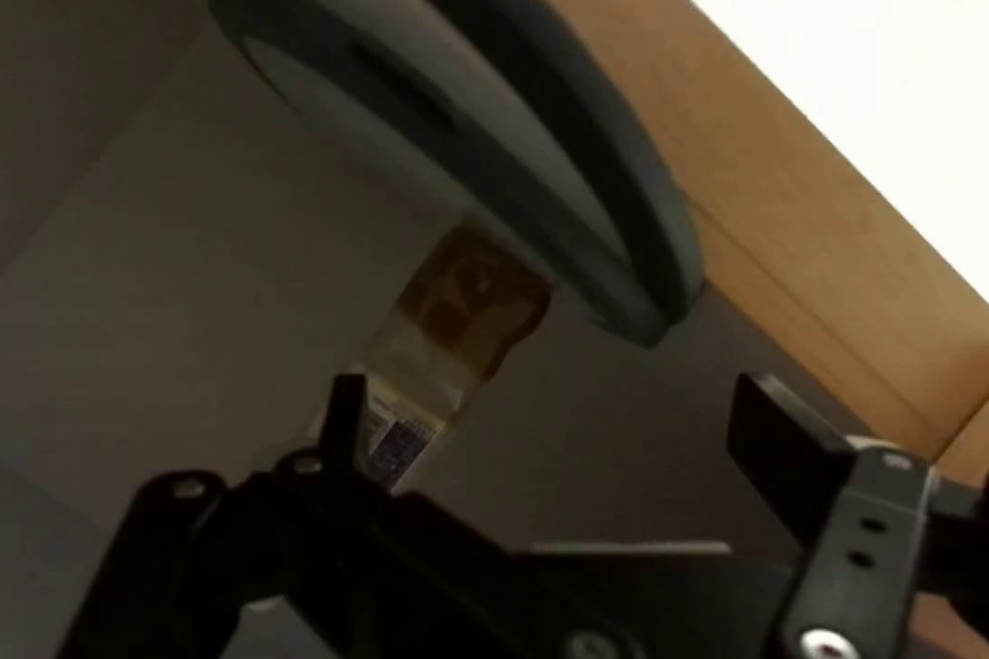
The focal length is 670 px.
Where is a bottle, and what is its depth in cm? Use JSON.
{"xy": [468, 307], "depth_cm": 33.3}
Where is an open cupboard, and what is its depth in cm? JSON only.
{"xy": [807, 230], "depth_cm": 24.5}
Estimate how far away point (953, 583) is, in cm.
11.3
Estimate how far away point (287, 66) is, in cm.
27.3
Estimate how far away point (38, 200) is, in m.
0.440
